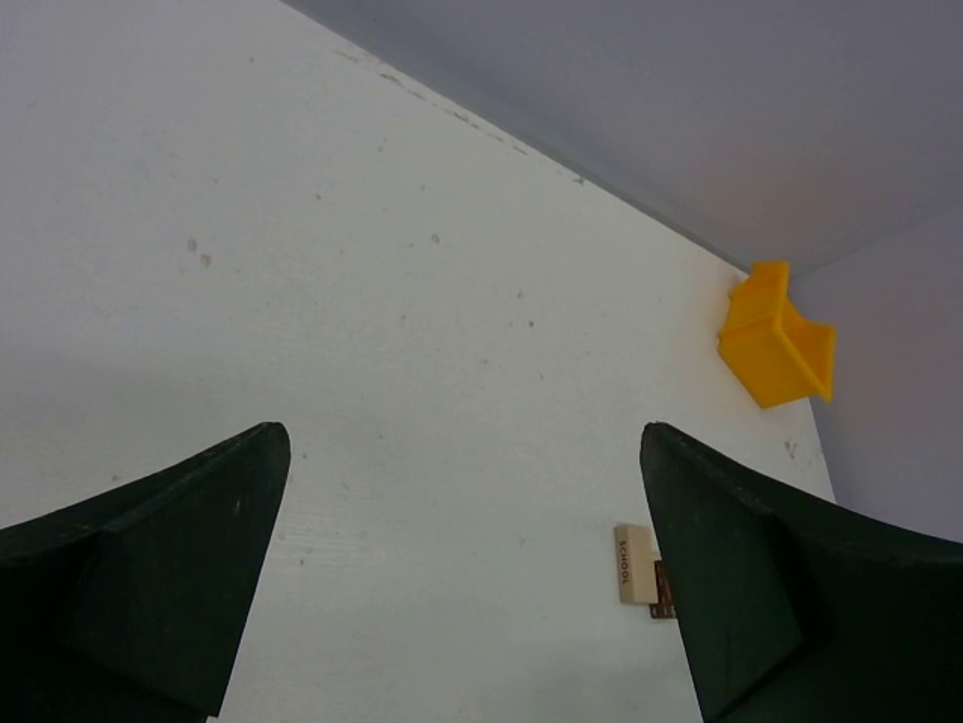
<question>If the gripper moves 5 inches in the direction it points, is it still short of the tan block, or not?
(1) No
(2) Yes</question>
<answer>(1)</answer>
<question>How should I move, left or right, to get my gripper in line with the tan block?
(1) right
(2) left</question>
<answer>(1)</answer>
